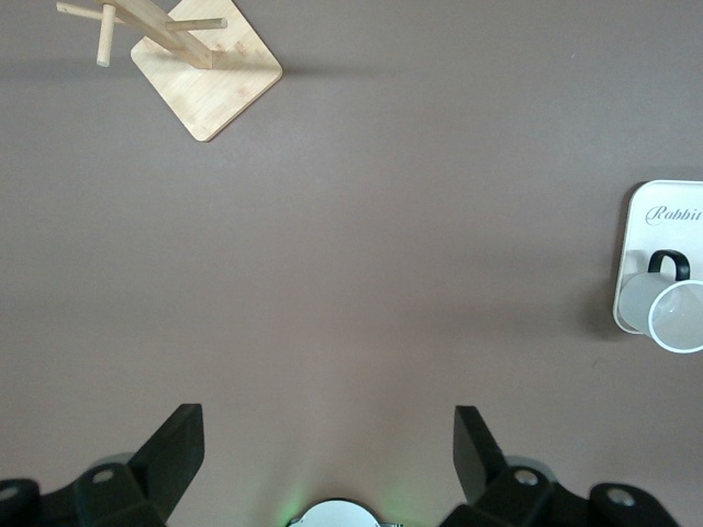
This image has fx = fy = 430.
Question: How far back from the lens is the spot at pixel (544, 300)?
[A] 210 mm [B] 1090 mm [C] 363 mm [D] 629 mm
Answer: D

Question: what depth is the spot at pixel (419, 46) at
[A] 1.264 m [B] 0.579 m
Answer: B

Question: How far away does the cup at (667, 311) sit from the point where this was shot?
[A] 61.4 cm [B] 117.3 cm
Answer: A

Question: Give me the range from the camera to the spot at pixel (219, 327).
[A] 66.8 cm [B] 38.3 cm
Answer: A

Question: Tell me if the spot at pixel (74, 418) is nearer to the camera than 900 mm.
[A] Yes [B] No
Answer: A

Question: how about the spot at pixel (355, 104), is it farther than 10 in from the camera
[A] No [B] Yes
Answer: B

